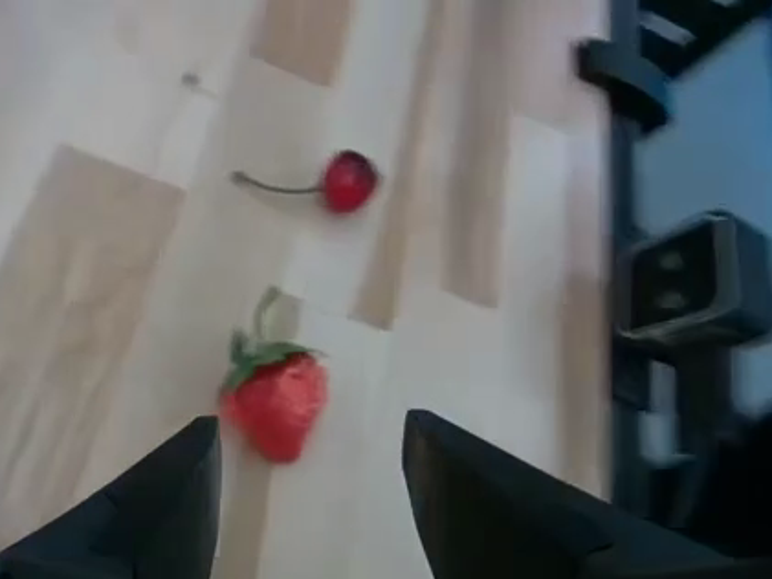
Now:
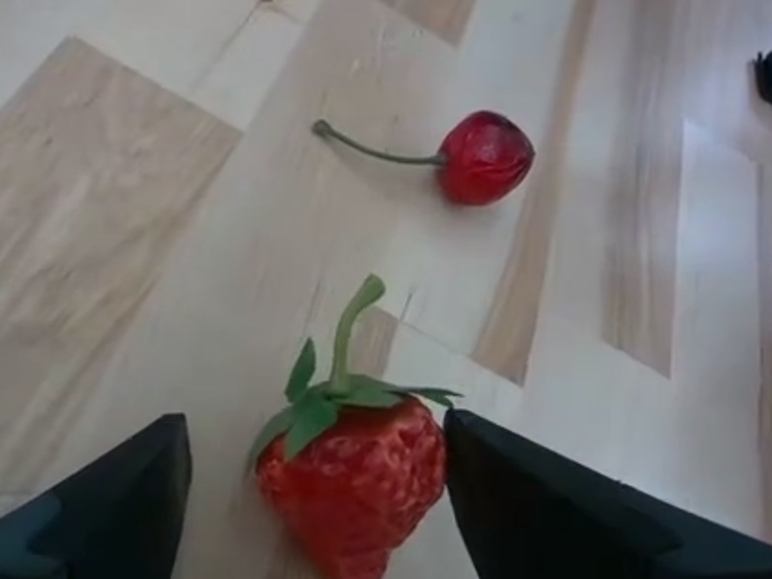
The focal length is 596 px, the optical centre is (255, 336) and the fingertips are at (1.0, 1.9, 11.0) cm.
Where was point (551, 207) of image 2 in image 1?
[407, 199]
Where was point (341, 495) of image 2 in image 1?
[265, 413]
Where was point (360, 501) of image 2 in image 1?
[275, 415]
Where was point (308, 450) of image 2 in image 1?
[244, 390]
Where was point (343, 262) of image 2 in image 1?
[262, 266]
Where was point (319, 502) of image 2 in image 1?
[255, 418]
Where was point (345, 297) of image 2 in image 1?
[257, 299]
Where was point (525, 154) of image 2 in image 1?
[373, 176]
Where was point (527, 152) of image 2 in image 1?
[374, 175]
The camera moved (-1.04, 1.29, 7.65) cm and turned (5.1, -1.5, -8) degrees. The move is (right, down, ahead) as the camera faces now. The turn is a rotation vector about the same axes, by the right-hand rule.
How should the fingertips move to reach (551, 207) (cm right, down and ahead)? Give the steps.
Same point in image 1: (407, 199)
Lens distortion: small
With the camera's turn undone = (407, 199) rotated by (-5.1, 1.5, 8) degrees = (435, 276)
Shift in x = 435 - 551 = -116 px
Pixels from centre = 435 - 255 = 180 px
Depth = (focal length * move right - pixels from centre * move ahead) / shift = (596 * (-1.04) - 180 * 7.65) / (-116) = (-619.84 - 1377) / (-116) = -1996.84 / (-116) = 17.2 cm
Right of the camera = (x - centre x) * depth / focal length = (551 - 255) * 17.2 / 596 = 8.5 cm
Down from the camera = (y - centre y) * depth / focal length = (207 - 336) * 17.2 / 596 = -3.7 cm
From the fingertips = (right, down, depth) - fingertips = (8.5, -3.7, 17.2) - (1.0, 1.9, 11.0) = (7.5, -5.6, 6.2) cm
Would the fingertips close on that exact spot? no
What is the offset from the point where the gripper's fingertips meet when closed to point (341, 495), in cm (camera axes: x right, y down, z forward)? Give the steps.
Same point in image 1: (265, 413)
Lens distortion: small
With the camera's turn undone = (265, 413) rotated by (-5.1, 1.5, 8) degrees = (266, 469)
Shift in x = 266 - 341 = -75 px
Pixels from centre = 266 - 255 = 11 px
Depth = (focal length * move right - pixels from centre * move ahead) / shift = (596 * (-1.04) - 11 * 7.65) / (-75) = (-619.84 - 84.15) / (-75) = -703.99 / (-75) = 9.4 cm
Right of the camera = (x - centre x) * depth / focal length = (341 - 255) * 9.4 / 596 = 1.4 cm
Down from the camera = (y - centre y) * depth / focal length = (495 - 336) * 9.4 / 596 = 2.5 cm
From the fingertips = (right, down, depth) - fingertips = (1.4, 2.5, 9.4) - (1.0, 1.9, 11.0) = (0.4, 0.6, -1.6) cm
Would the fingertips close on that exact spot? yes
